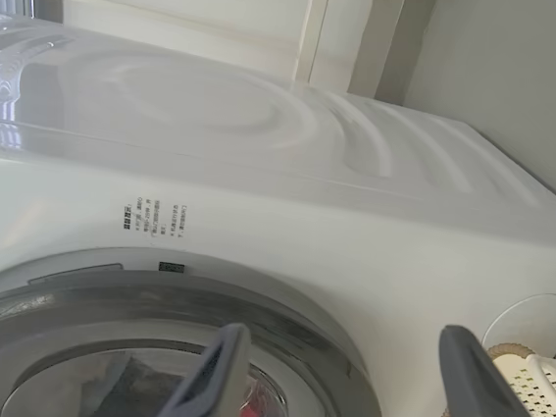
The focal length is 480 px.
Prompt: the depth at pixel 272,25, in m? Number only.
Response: 1.020

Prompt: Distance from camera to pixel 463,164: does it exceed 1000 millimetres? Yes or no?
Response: No.

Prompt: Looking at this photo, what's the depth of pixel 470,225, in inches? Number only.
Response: 15.9

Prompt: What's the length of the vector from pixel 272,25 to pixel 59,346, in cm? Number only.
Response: 80.8

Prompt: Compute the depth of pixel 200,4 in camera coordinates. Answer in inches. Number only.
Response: 39.2

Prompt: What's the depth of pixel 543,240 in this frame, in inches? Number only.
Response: 16.4

